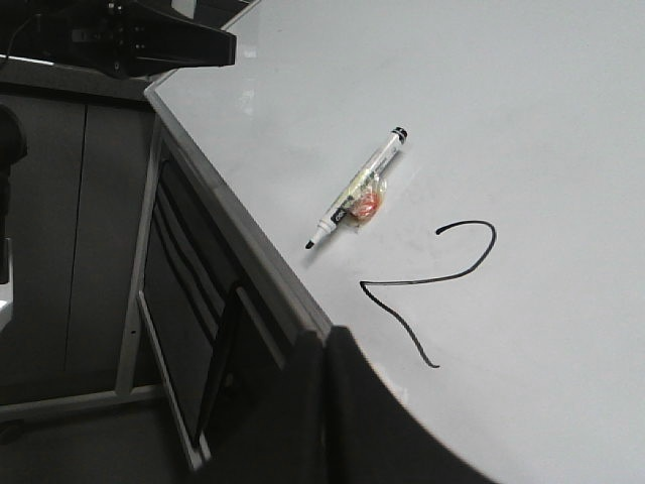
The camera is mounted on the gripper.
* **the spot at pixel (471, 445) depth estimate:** 278 millimeters
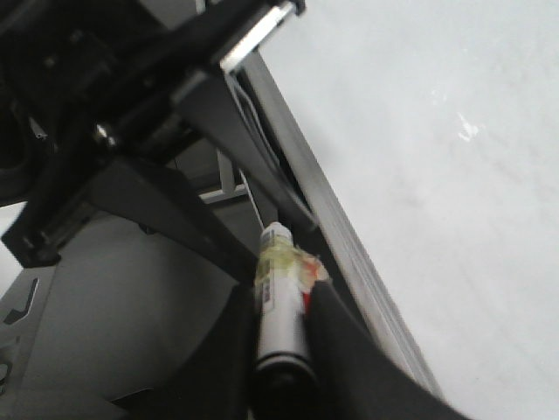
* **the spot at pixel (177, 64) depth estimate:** 152 millimeters
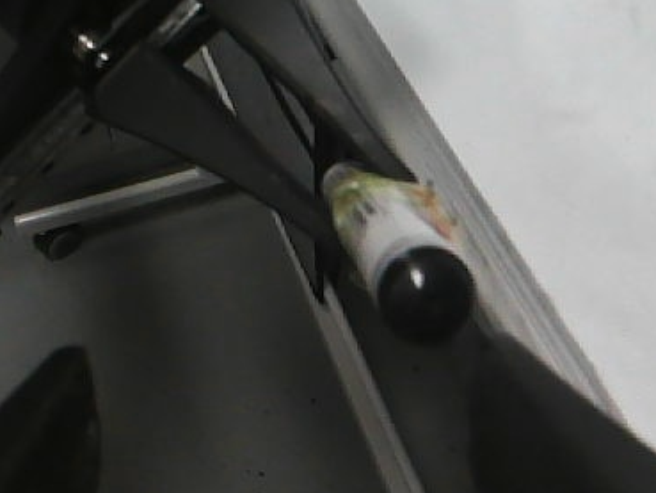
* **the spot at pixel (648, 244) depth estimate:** 253 millimeters
